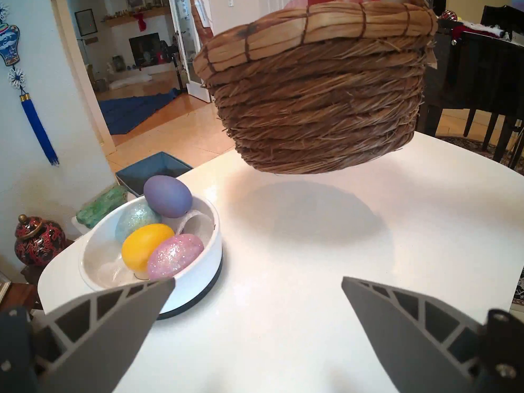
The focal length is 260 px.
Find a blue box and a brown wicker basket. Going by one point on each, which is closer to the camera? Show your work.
Blue box: pixel (162, 163), depth ~ 160.0 cm
Brown wicker basket: pixel (315, 87), depth ~ 17.1 cm
Depths: 17.1 < 160.0
Closer to the camera: brown wicker basket
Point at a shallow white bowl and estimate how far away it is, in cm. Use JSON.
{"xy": [103, 271], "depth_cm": 24.4}
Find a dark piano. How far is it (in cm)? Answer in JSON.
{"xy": [489, 74], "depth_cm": 81.7}
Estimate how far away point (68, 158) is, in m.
1.133
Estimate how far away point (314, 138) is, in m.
0.195
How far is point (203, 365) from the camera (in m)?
0.195
